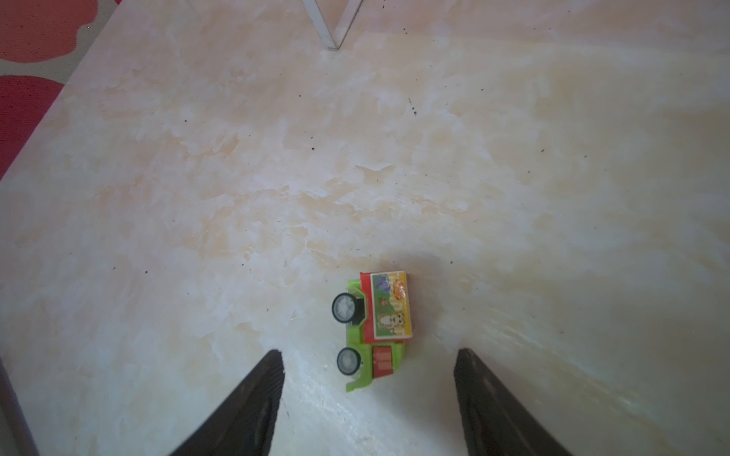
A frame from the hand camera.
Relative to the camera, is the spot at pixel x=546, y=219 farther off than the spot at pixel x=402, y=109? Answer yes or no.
No.

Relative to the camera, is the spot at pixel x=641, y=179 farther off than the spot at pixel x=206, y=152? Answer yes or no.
No.

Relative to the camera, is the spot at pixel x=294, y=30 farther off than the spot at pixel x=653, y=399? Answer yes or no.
Yes.

